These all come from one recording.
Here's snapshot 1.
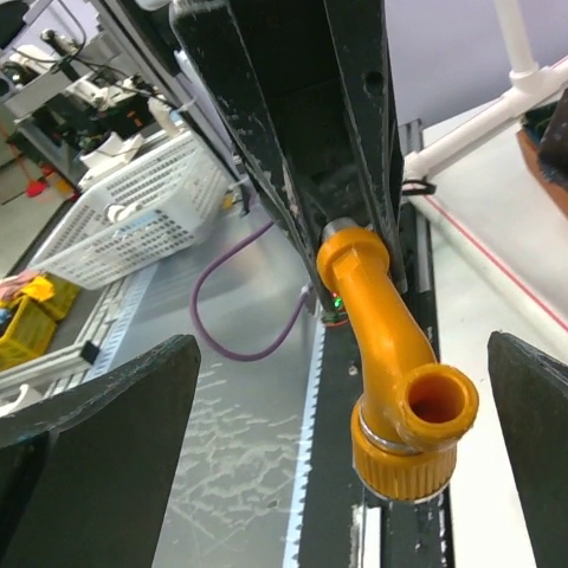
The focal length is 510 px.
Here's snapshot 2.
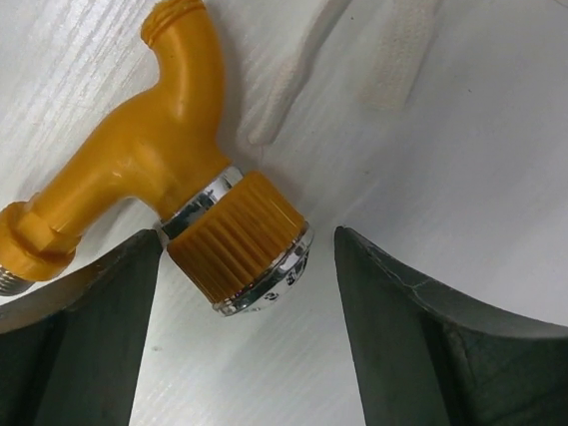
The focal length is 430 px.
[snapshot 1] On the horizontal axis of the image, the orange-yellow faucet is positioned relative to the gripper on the right.
